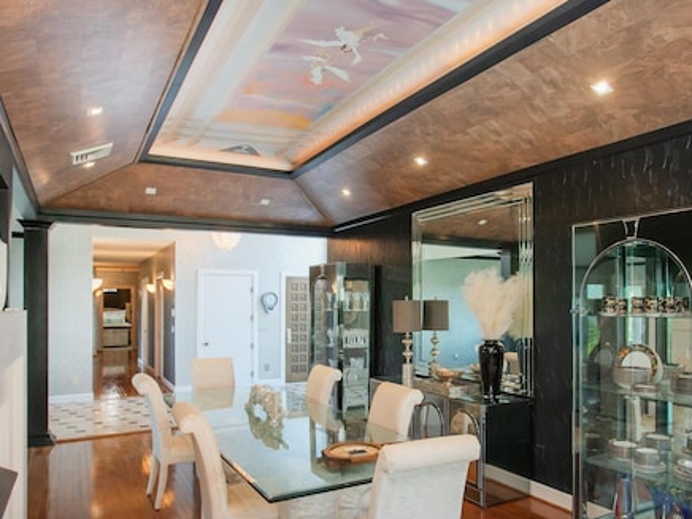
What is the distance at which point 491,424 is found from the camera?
13.4 ft

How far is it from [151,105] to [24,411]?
208cm

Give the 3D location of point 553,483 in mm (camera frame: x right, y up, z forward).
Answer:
(1497, -1618, 3950)

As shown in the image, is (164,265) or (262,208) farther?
(164,265)

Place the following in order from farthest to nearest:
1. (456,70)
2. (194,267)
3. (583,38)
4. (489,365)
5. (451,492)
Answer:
(194,267)
(489,365)
(456,70)
(583,38)
(451,492)

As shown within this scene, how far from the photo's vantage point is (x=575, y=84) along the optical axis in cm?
321

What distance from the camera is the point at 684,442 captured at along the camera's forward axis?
280 cm

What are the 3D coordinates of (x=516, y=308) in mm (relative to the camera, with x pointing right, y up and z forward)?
(1338, -386, 4371)

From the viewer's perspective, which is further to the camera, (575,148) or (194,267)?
(194,267)

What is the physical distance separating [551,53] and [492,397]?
2.50 meters

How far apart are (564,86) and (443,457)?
2.25 metres

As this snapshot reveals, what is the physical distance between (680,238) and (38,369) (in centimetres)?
626

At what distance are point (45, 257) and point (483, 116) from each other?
493 centimetres

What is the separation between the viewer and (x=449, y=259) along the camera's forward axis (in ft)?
17.5

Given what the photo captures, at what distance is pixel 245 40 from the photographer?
3529mm

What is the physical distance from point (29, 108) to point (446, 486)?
302 cm

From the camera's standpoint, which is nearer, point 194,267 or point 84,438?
point 84,438

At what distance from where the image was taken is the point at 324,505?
9.15ft

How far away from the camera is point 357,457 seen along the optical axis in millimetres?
2812

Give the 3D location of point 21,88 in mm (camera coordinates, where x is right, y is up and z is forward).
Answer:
(-1619, 856, 3128)

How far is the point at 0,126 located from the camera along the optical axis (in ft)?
10.8

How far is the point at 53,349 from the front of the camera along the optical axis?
30.3ft

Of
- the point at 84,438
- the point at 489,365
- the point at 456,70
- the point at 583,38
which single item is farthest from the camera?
the point at 84,438
